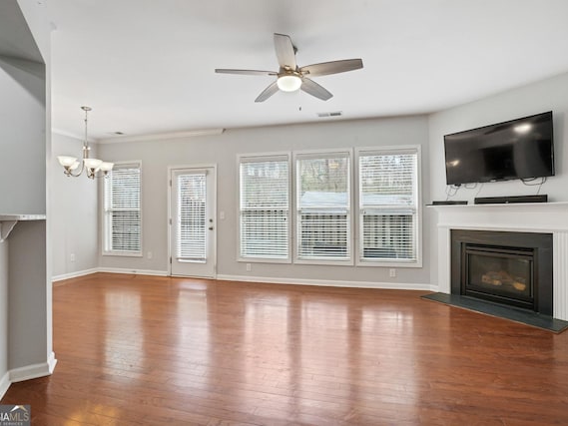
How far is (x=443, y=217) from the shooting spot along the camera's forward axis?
14.4ft

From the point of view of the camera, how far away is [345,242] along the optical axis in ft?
16.2

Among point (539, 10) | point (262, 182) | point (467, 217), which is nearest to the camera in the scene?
point (539, 10)

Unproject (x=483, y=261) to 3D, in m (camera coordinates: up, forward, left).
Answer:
(-0.66, 4.05, -2.70)

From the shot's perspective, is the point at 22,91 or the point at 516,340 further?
the point at 516,340

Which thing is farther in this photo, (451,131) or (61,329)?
(451,131)

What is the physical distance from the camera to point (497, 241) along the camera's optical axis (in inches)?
152

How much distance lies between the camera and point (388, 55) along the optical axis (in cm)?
293

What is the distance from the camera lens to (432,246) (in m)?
4.62

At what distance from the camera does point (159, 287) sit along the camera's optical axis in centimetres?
492

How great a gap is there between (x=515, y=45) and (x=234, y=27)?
2532 mm

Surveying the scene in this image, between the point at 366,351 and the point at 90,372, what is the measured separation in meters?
2.22

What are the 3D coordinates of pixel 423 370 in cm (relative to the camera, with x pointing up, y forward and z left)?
(-120, 230, -107)

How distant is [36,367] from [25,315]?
40 centimetres

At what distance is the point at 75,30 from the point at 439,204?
4551 millimetres

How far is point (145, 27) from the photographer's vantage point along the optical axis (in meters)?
2.49

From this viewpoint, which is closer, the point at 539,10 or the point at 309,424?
the point at 309,424

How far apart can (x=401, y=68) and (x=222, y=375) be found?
11.0ft

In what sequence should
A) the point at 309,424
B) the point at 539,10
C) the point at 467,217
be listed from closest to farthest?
the point at 309,424
the point at 539,10
the point at 467,217

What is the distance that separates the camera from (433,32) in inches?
100

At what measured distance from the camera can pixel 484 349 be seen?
8.71 feet

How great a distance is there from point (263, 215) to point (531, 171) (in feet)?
12.4

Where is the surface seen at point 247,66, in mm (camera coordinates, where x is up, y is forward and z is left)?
(1548, 3191, 388)
